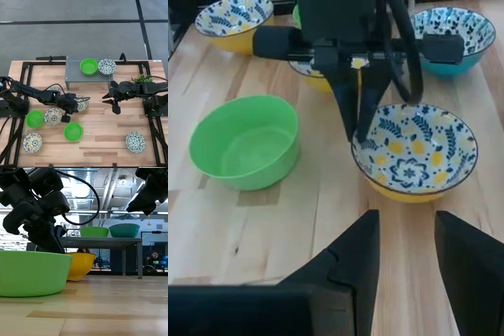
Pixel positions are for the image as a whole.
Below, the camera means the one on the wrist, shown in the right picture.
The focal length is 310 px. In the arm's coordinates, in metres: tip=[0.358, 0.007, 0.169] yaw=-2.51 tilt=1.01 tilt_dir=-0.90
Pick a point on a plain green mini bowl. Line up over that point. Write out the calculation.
Plain green mini bowl: at (246, 140)
Spot straight below the gripper: (404, 325)
Offset right in the image ≈ -0.187 m
Offset up in the image ≈ 0.208 m
Image right, in the arm's axes = (cos(yaw), sin(yaw)) = (cos(-2.51), sin(-2.51)) = (-0.807, -0.590)
Image up, in the arm's axes = (-sin(yaw), cos(yaw)) = (0.590, -0.807)
Move = offset right × image right + offset up × image up = -0.187 × (-0.807, -0.590) + 0.208 × (0.590, -0.807) = (0.274, -0.058) m
New position = tip + move = (0.358, 0.007) + (0.274, -0.058) = (0.632, -0.051) m
Length of the move = √(0.274² + (-0.058)²) = 0.280 m
Lined up before moving (within 0.02 m)? 0.280 ≥ 0.02, so no
